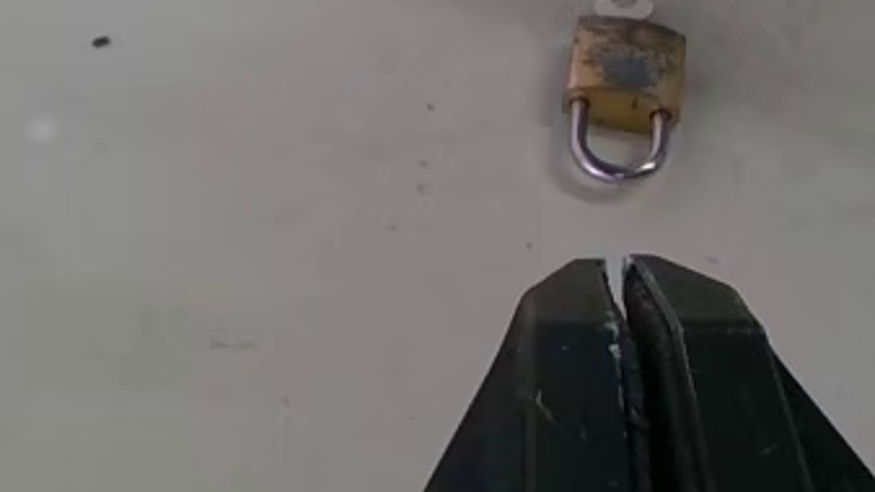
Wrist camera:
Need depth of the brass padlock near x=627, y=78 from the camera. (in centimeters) 19.8
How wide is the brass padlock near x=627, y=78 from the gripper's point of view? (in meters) 0.022
